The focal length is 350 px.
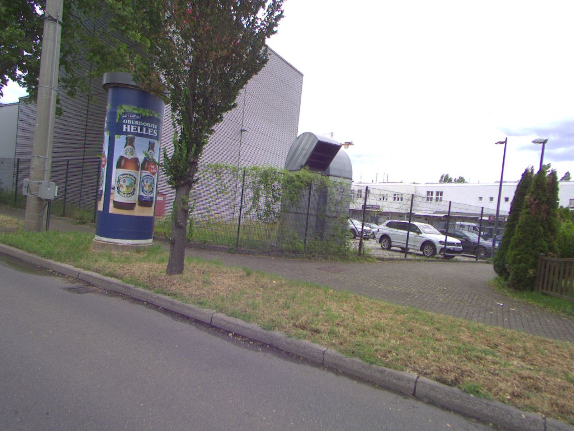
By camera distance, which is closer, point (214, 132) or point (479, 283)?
point (214, 132)

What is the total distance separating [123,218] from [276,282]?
420 centimetres

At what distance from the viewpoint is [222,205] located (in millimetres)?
22753

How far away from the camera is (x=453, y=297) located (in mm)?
8142

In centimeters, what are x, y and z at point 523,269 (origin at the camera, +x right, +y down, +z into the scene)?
(634, 140, 946)

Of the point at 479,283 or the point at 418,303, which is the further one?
the point at 479,283

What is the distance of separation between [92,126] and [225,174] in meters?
13.2

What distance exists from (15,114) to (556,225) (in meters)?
33.5

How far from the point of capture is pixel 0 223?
40.7 feet

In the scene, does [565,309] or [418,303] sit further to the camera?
[565,309]

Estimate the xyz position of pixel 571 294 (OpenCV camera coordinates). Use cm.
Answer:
(673, 180, 832)

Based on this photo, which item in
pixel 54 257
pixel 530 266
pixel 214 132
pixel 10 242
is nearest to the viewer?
pixel 214 132

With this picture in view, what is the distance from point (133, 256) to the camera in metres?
8.28

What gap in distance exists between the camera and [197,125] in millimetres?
6484

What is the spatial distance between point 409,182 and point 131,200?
7531cm

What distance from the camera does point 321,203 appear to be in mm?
12550

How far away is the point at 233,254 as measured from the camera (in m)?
11.2

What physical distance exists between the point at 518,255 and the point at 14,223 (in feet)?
54.5

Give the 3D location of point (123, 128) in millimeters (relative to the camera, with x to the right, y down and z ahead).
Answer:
(-3900, -1987, 8515)

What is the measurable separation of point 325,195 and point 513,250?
5834mm

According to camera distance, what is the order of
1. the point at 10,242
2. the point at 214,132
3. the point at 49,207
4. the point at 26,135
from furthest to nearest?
1. the point at 26,135
2. the point at 49,207
3. the point at 10,242
4. the point at 214,132

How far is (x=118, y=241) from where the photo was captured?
8555mm

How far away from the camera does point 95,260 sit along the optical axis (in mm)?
7220
